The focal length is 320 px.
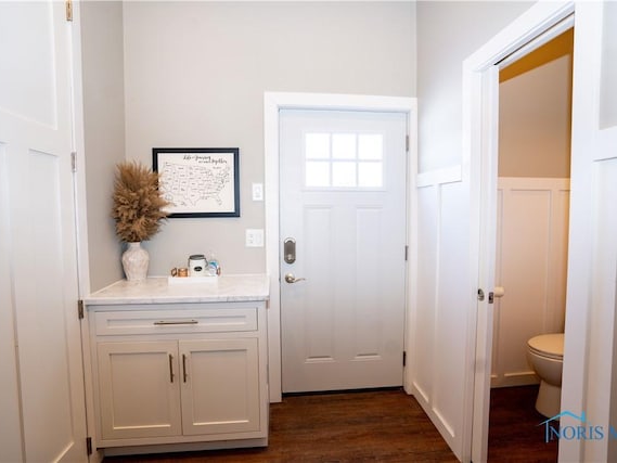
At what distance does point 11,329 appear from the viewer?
1.16 meters

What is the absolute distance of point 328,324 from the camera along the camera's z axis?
89.6 inches

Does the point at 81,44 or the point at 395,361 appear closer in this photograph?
the point at 81,44

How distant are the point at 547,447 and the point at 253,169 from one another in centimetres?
232

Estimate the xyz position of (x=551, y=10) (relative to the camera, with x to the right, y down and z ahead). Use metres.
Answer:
(0.82, -0.75, 1.08)

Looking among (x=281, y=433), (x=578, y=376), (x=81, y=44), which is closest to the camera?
(x=578, y=376)

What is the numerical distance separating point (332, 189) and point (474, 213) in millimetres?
945

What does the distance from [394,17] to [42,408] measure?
9.23 feet

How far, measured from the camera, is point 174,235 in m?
2.10

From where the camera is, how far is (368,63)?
2146 millimetres

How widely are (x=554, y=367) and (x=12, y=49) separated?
9.68 feet

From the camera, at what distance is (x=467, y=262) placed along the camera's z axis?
5.20 ft

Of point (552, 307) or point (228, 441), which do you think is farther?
point (552, 307)

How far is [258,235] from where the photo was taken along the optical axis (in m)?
2.15

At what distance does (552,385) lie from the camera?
195 centimetres

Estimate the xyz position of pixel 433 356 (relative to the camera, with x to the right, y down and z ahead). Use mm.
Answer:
(766, 764, 1972)

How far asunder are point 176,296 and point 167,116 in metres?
1.17

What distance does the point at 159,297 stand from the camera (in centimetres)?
160

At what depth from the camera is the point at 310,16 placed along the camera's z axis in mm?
2095

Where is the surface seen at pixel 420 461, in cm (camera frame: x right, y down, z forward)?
(58, 120, 167)

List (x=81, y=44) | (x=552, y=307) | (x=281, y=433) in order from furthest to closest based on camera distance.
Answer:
(x=552, y=307)
(x=281, y=433)
(x=81, y=44)

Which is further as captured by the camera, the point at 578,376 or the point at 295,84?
the point at 295,84

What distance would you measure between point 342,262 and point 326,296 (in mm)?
258
